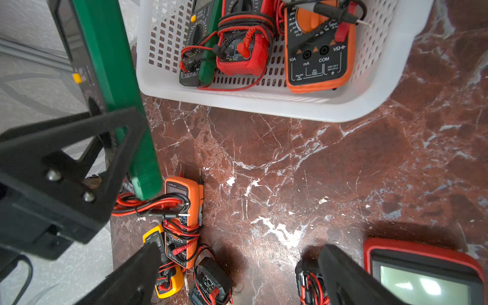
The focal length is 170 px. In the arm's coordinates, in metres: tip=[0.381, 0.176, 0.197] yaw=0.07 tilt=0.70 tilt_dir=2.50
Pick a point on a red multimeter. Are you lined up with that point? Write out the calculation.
Red multimeter: pixel (427, 274)
Spot straight below the gripper: (308, 187)
Error right in the image ~ 0.116 m
Error up in the image ~ -0.061 m
Image right, in the arm's axes = (cos(yaw), sin(yaw)) = (cos(0.07), sin(0.07)) = (0.998, 0.070)
Image up, in the arm's axes = (-sin(yaw), cos(yaw)) = (-0.070, 0.998)
Move = error right * image right + error up * image up = 0.116 * (0.998, 0.070) + (-0.061) * (-0.070, 0.998) = (0.120, -0.053) m
New position = tip + move = (0.381, 0.176) + (0.120, -0.053) = (0.501, 0.123) m
Distance to move = sqrt(0.120**2 + (-0.053)**2) = 0.131 m
Lined up (within 0.02 m)? 0.131 >= 0.02, so no
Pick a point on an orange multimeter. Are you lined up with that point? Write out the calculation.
Orange multimeter: pixel (319, 61)
Spot straight below the gripper: (308, 187)
Error right in the image ~ 0.019 m
Error up in the image ~ 0.150 m
Image right, in the arm's axes = (cos(yaw), sin(yaw)) = (cos(0.07), sin(0.07)) = (0.998, 0.070)
Image up, in the arm's axes = (-sin(yaw), cos(yaw)) = (-0.070, 0.998)
Move = error right * image right + error up * image up = 0.019 * (0.998, 0.070) + 0.150 * (-0.070, 0.998) = (0.008, 0.151) m
New position = tip + move = (0.381, 0.176) + (0.008, 0.151) = (0.389, 0.327) m
Distance to move = sqrt(0.008**2 + 0.151**2) = 0.151 m
Lined up (within 0.02 m)? 0.151 >= 0.02, so no
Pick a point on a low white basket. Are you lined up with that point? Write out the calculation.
Low white basket: pixel (397, 18)
Spot straight below the gripper: (308, 187)
Error right in the image ~ 0.077 m
Error up in the image ~ 0.138 m
Image right, in the arm's axes = (cos(yaw), sin(yaw)) = (cos(0.07), sin(0.07)) = (0.998, 0.070)
Image up, in the arm's axes = (-sin(yaw), cos(yaw)) = (-0.070, 0.998)
Move = error right * image right + error up * image up = 0.077 * (0.998, 0.070) + 0.138 * (-0.070, 0.998) = (0.067, 0.143) m
New position = tip + move = (0.381, 0.176) + (0.067, 0.143) = (0.448, 0.319) m
Distance to move = sqrt(0.067**2 + 0.143**2) = 0.158 m
Lined up (within 0.02 m)? 0.158 >= 0.02, so no
